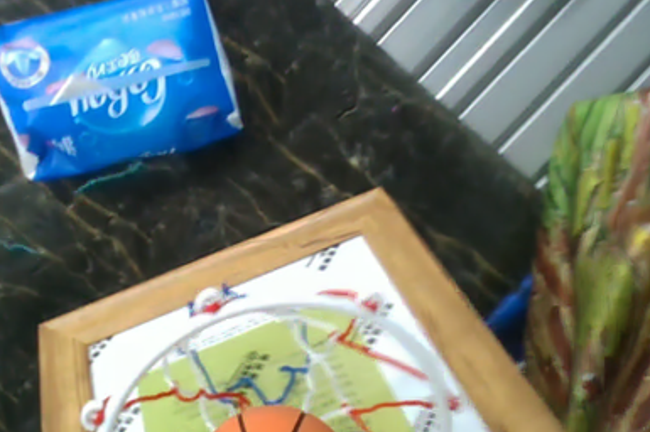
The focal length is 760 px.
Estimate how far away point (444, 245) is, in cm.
55.9
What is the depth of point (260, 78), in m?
0.52
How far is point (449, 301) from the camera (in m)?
0.44
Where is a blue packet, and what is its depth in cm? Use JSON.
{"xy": [108, 70], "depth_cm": 46.0}
